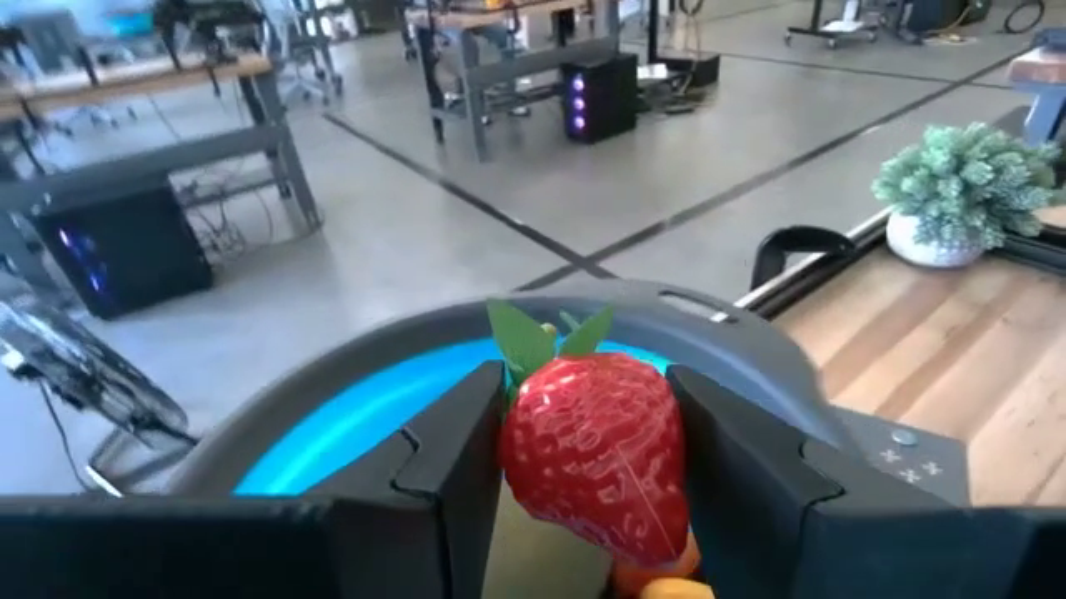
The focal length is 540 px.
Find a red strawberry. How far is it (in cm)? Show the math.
Location: (590, 435)
Edges: (584, 356), (597, 545)
Size in pixels = sqrt((597 - 584)**2 + (545 - 356)**2) = 189 px
Actual size ~ 2.9 cm
Depth = focal length * actual size / size in pixels = 540 * 2.9 / 189 = 8.3 cm
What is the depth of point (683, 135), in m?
3.705
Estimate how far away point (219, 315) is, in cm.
227.4
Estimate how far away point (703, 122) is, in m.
3.890
